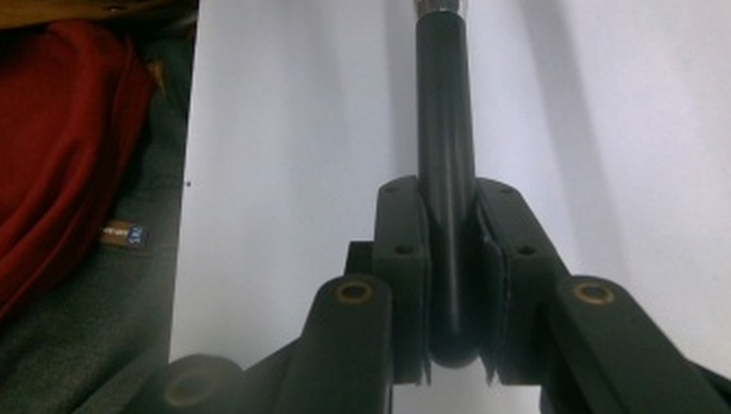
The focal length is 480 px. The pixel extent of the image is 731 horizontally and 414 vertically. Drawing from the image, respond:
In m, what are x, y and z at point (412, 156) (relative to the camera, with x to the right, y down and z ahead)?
(0.017, -0.018, 0.170)

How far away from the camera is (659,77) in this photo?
0.509 ft

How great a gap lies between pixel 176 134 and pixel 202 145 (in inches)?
4.27

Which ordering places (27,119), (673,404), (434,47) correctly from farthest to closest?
1. (27,119)
2. (434,47)
3. (673,404)

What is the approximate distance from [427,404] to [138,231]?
18.7 cm

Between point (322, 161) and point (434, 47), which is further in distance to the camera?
point (322, 161)

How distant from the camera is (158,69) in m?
0.33

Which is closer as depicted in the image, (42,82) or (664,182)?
(664,182)

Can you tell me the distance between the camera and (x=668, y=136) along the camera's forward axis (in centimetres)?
15.0

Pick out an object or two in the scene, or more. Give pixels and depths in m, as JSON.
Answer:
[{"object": "rust-coloured sleeve", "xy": [38, 132], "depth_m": 0.258}]

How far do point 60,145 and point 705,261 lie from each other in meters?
0.27

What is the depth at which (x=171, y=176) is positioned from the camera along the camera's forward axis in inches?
10.81

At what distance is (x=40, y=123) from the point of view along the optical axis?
0.26 metres

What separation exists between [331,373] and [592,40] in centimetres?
16.0

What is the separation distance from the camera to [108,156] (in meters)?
0.26

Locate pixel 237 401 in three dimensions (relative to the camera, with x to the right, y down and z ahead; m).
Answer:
(-0.015, 0.022, 0.057)

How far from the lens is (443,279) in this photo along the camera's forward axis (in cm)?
8.2

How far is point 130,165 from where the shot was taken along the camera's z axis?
278mm
